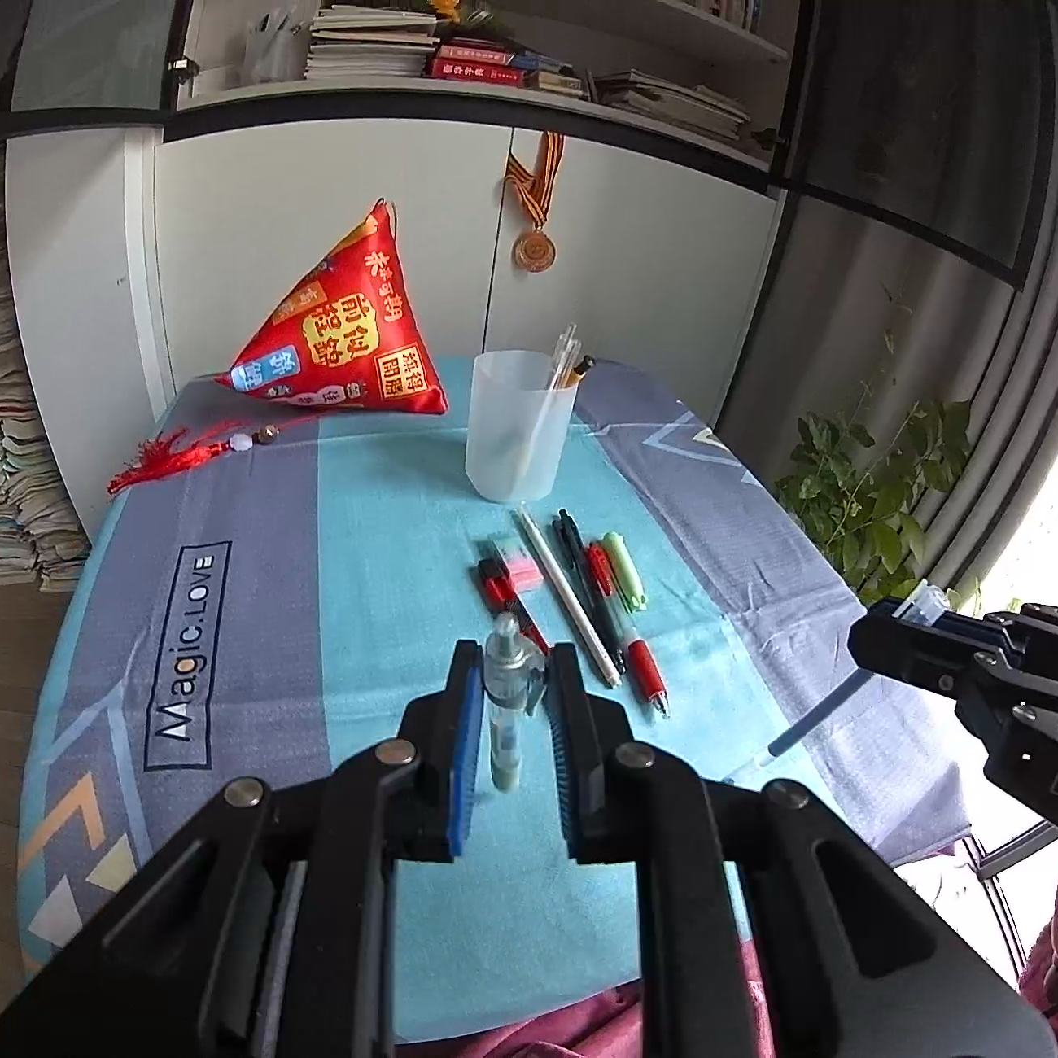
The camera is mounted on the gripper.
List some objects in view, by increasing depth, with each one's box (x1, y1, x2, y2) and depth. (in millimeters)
1. red pen: [587, 542, 668, 719]; 266 mm
2. red pen: [476, 558, 550, 654]; 297 mm
3. pink eraser: [490, 536, 544, 593]; 308 mm
4. green highlighter: [602, 532, 647, 612]; 313 mm
5. white pencil: [517, 503, 620, 688]; 318 mm
6. white plastic cup: [466, 350, 576, 504]; 335 mm
7. black pen: [553, 509, 627, 673]; 351 mm
8. red triangular sachet: [216, 200, 448, 414]; 375 mm
9. green potted plant: [773, 385, 971, 606]; 594 mm
10. bronze medal: [513, 230, 556, 273]; 677 mm

